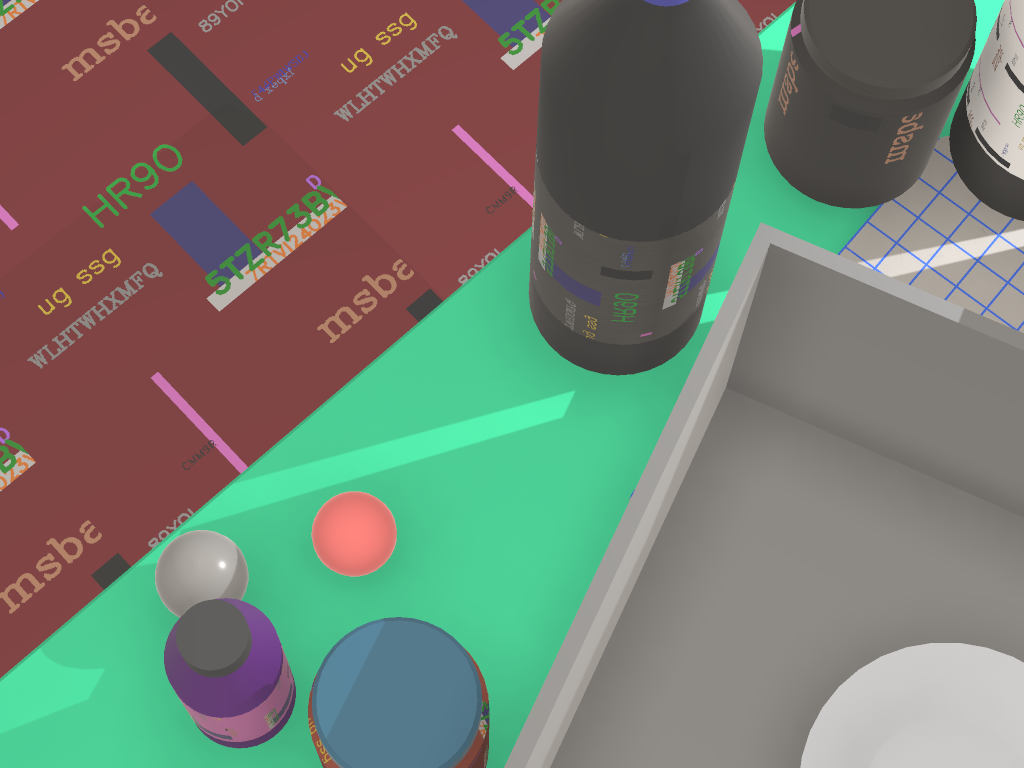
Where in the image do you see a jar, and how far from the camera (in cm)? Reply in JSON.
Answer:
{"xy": [399, 700], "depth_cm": 84.8}

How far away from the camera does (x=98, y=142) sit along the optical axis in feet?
6.49

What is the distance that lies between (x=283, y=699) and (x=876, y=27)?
1.333 ft

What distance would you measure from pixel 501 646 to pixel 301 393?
37.30 inches

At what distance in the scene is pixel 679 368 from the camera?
40.03 inches

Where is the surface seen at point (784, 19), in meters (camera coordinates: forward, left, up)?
(1.089, -0.144, 0.193)

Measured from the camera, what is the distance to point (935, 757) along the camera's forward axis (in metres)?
0.94

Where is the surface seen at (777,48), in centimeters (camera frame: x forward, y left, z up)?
(108.3, -14.0, 17.7)

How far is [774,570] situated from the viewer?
3.205 ft

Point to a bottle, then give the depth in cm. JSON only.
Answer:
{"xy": [230, 672], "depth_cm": 85.5}

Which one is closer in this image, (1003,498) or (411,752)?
(411,752)

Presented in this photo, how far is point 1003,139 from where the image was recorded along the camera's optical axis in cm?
99.3

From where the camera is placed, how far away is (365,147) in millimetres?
1979

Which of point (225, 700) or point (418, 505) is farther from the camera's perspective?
point (418, 505)

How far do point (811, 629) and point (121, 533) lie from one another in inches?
39.28

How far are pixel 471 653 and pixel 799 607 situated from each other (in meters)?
0.16

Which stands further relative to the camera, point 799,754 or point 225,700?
point 799,754

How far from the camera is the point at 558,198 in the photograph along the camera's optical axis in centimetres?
87.1

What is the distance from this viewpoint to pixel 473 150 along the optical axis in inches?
77.91
